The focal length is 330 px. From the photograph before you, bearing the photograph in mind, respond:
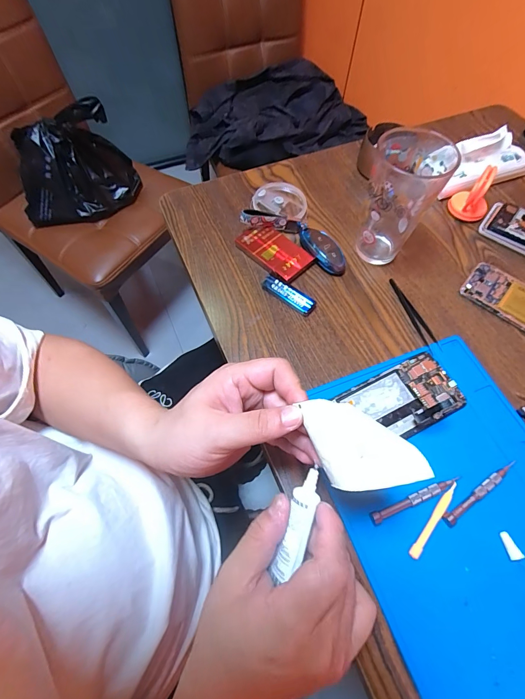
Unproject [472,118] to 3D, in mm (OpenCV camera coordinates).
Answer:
(400, -441, 636)

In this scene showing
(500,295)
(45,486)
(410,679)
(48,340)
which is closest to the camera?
(410,679)

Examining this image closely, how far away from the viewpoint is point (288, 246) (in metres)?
0.468

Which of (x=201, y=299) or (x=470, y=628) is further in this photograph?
(x=201, y=299)

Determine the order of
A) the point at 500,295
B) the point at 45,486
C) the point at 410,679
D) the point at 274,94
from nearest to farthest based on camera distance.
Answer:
the point at 410,679 → the point at 45,486 → the point at 500,295 → the point at 274,94

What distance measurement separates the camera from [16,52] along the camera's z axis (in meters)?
0.796

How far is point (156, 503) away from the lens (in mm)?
382

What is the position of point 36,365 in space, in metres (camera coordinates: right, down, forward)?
(-0.238, 0.017, 0.352)

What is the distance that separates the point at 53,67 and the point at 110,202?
379mm

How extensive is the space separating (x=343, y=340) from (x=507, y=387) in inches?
7.62

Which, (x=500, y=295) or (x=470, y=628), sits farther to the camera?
(x=500, y=295)

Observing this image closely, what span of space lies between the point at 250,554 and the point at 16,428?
0.765 ft

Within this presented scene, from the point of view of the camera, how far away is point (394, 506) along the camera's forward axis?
0.322 meters

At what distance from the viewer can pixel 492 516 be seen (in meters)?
0.321

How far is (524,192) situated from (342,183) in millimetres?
308

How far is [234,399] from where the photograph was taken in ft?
0.807

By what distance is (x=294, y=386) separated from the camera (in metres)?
0.237

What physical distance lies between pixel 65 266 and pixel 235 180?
21.91 inches

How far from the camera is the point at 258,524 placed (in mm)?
223

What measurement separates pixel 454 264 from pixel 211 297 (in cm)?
34.2

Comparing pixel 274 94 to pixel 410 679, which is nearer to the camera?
pixel 410 679

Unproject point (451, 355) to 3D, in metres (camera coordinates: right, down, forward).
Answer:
(0.225, 0.007, 0.399)

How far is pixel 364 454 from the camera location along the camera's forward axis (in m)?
0.220
